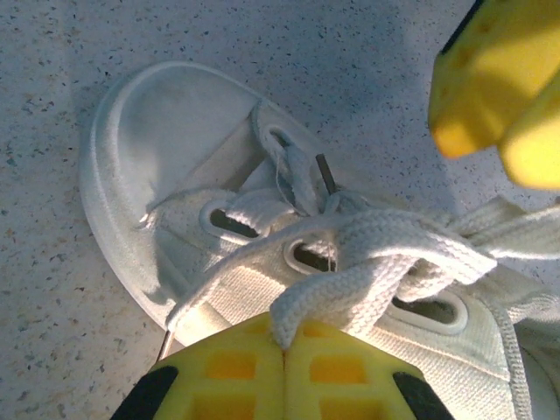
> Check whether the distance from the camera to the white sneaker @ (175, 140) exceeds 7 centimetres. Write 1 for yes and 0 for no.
1
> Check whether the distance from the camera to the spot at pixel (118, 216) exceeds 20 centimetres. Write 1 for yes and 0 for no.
0
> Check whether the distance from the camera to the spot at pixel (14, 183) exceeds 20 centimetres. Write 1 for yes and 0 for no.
0
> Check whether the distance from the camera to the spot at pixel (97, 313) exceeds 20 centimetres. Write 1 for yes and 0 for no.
0
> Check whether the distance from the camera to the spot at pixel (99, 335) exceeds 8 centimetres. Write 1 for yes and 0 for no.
1
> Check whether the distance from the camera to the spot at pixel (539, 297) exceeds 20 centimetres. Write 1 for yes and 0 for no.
0
